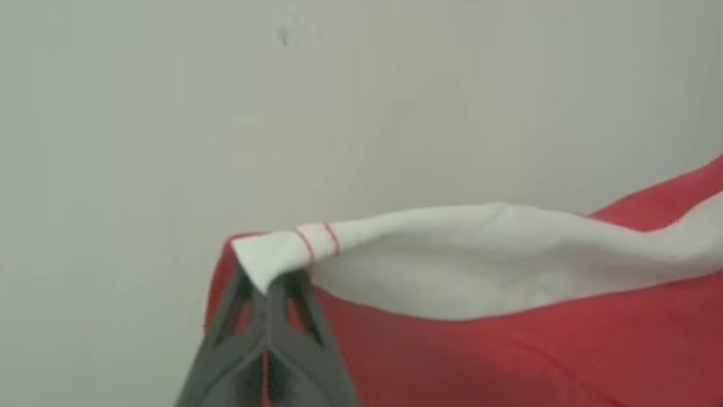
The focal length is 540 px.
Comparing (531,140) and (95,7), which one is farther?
(531,140)

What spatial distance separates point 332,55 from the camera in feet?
1.127

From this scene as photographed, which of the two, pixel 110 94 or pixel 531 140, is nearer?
pixel 110 94

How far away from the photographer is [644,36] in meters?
0.480

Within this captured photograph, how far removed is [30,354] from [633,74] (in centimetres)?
50.8

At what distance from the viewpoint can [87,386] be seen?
12.63 inches

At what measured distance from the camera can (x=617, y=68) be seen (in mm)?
475

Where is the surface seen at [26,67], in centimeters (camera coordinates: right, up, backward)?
(-17.9, 7.4, -25.7)

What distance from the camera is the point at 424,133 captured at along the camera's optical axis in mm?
395

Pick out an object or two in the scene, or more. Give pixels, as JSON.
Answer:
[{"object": "garment", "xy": [596, 359]}]

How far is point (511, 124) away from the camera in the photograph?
0.433 metres

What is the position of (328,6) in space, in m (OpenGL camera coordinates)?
(-0.022, 0.122, -0.333)

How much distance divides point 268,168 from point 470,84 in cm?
16.1

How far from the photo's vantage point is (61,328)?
0.992 feet

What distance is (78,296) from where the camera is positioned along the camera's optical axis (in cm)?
30.2

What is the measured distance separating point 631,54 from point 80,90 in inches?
16.82

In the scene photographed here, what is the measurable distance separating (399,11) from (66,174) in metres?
0.233

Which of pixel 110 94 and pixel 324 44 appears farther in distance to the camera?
pixel 324 44
